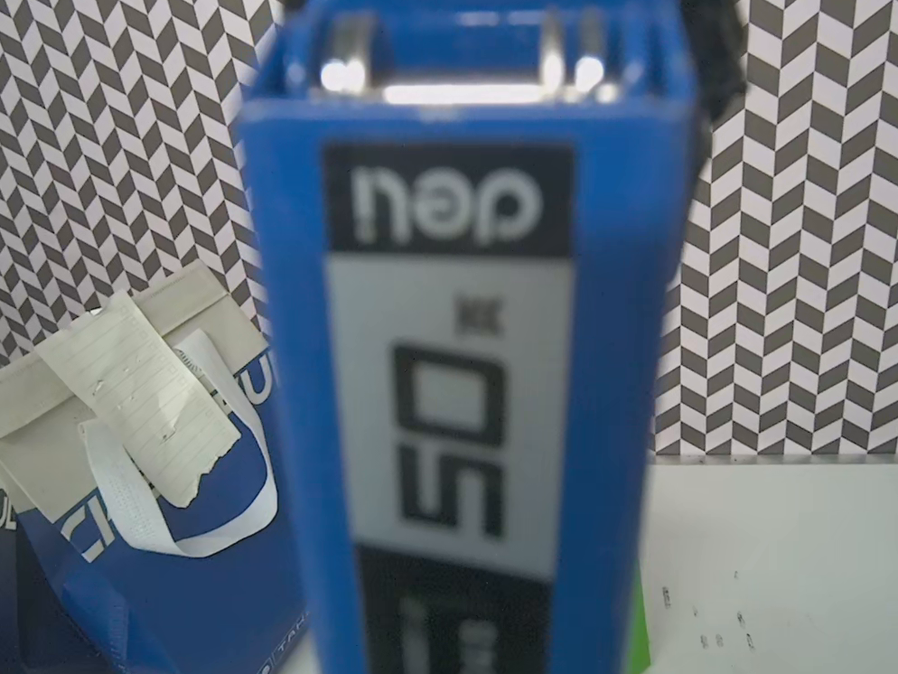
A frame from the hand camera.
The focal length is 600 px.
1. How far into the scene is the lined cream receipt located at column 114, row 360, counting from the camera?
I'd say 41.8 centimeters.
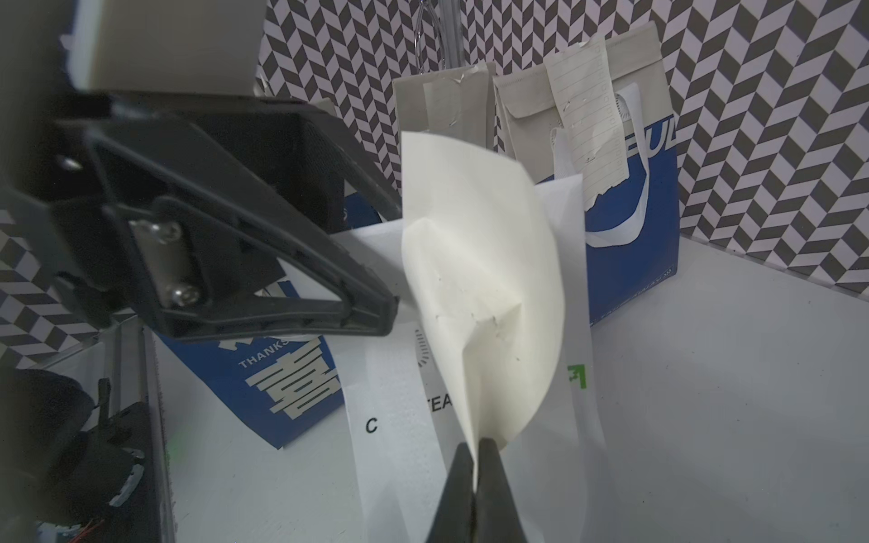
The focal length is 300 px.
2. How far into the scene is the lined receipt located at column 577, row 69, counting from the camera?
I'd say 28.0 centimeters.
